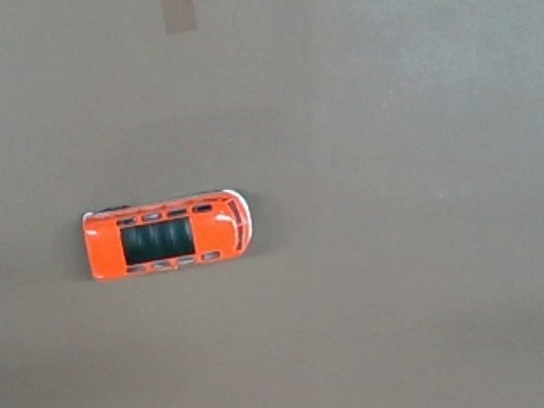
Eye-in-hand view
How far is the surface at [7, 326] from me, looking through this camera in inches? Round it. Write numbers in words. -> twenty-one inches
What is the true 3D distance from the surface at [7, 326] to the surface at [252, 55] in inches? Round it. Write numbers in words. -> eleven inches
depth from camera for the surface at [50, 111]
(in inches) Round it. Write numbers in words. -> twenty inches
